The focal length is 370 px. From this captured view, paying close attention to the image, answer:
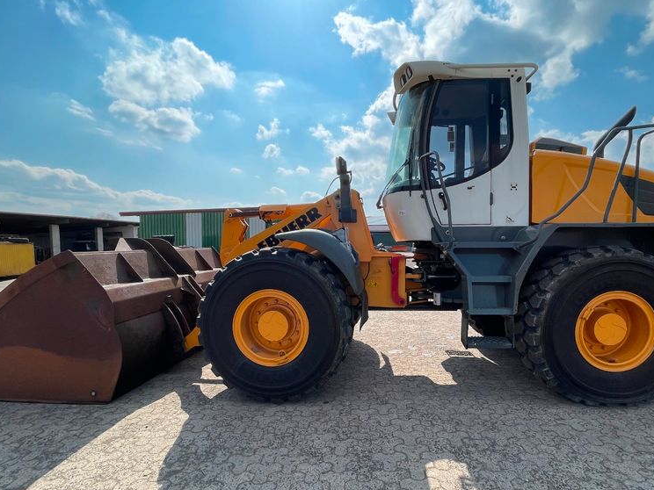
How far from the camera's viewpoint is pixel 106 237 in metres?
26.8

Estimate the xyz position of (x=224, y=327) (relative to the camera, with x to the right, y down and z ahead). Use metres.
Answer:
(-0.82, 0.67, 3.02)

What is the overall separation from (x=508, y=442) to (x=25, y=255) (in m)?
20.8

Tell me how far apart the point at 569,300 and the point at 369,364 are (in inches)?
78.6

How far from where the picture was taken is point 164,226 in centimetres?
2442

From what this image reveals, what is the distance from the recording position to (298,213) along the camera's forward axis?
12.2 ft

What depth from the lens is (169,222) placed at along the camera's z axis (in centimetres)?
2443

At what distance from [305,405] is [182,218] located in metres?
23.5

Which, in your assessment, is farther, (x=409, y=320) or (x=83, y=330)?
(x=409, y=320)

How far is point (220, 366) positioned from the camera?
299 cm

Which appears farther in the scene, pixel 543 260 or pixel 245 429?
pixel 543 260

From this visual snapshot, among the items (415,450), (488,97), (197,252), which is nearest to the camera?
(415,450)

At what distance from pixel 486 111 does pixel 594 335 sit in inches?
82.4

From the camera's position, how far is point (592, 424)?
2394 millimetres

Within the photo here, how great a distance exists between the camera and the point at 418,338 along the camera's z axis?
4.95 meters

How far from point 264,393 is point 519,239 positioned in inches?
97.6

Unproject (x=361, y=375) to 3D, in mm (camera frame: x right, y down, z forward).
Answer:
(349, 1279, 3499)

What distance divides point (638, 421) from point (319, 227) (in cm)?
299

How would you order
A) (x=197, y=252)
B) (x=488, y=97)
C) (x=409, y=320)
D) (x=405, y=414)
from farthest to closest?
1. (x=409, y=320)
2. (x=197, y=252)
3. (x=488, y=97)
4. (x=405, y=414)

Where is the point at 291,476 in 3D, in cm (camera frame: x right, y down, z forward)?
(-19, 128, 198)

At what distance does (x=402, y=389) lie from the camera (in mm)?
3125

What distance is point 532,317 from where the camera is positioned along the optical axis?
272 centimetres

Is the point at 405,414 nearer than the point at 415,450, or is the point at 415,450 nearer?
the point at 415,450
